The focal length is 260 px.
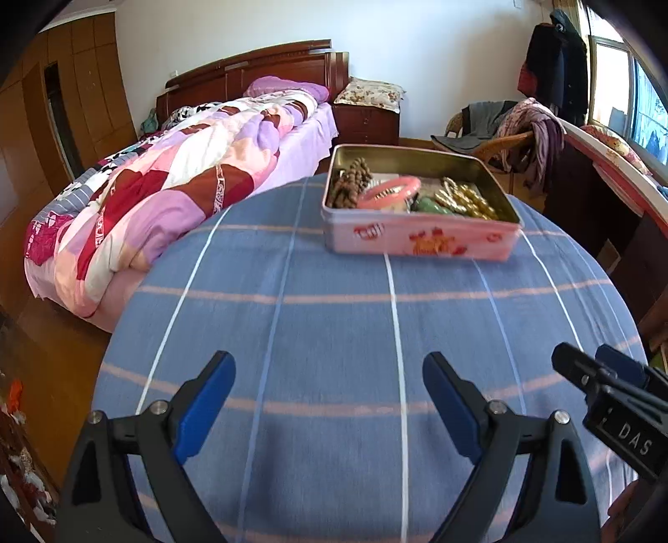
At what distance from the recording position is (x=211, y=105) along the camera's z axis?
1.55m

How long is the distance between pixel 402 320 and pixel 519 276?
142mm

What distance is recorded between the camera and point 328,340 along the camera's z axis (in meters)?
0.18

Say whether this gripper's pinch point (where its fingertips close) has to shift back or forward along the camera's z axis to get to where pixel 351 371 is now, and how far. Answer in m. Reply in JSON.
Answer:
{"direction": "forward", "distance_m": 0.032}

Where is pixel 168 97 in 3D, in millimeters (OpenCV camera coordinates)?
(-1662, -1958, 1753)

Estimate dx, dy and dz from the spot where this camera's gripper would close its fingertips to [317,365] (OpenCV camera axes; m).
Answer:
(-0.005, 0.020, 0.036)

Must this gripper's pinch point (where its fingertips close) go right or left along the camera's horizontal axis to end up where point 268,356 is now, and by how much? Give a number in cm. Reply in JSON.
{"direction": "left", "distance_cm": 4.1}

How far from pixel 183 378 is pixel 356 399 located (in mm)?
124

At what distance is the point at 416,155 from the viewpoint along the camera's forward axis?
0.29 m

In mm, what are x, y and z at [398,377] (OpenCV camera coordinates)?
(47, 61, 156)

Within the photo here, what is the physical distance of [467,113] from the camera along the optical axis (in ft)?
3.38

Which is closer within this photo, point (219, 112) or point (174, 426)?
point (174, 426)

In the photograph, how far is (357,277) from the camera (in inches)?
8.55

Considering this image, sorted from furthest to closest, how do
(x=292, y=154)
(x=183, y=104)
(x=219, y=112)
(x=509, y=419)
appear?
(x=183, y=104)
(x=219, y=112)
(x=292, y=154)
(x=509, y=419)

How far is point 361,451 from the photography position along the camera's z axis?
0.12m

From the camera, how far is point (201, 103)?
1780 millimetres

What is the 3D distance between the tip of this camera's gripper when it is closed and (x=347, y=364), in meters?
0.04

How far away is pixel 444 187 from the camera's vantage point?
298 mm

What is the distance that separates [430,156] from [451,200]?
3.78 inches

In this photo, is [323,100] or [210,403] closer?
[210,403]

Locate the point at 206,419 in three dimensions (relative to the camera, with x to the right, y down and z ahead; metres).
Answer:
(-0.044, 0.049, 0.076)

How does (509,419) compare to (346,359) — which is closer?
(509,419)

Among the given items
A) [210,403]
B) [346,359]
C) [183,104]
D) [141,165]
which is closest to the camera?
[210,403]

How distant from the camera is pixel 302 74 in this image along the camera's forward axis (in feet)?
5.15

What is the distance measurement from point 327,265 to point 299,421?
0.445 feet

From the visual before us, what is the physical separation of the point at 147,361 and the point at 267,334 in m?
0.11

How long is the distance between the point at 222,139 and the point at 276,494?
34.86 inches
